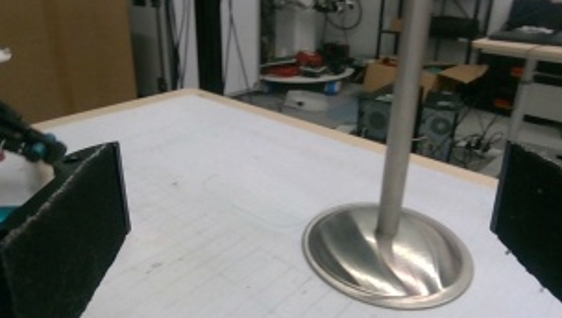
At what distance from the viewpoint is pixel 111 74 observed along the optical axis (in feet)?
7.144

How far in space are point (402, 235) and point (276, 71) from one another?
301.2cm

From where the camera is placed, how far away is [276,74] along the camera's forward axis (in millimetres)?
3201

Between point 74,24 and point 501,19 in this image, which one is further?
point 501,19

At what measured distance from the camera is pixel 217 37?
1.396 m

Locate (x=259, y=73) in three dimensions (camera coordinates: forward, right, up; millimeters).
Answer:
(3196, -172, 691)

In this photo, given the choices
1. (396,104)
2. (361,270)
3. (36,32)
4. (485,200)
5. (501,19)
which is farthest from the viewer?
(501,19)

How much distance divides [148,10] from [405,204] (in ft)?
7.681

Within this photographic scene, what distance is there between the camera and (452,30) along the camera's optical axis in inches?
113.14

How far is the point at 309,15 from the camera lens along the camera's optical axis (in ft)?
11.267

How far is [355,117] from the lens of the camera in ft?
9.041

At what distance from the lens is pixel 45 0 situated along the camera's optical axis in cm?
185.7

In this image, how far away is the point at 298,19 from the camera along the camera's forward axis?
3363mm

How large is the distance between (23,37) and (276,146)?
186.6 cm

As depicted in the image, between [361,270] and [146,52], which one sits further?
[146,52]

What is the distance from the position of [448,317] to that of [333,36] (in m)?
3.920

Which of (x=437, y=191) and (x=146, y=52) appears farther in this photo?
(x=146, y=52)

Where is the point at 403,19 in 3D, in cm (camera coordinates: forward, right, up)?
(28.9, 8.8, 10.1)

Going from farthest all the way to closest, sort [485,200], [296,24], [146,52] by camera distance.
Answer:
[296,24] > [146,52] > [485,200]

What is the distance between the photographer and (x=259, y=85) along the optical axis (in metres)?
3.221

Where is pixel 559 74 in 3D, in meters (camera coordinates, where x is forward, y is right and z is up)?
(2.228, 1.523, 0.463)

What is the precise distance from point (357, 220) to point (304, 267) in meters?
0.082

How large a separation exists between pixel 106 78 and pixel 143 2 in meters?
0.562
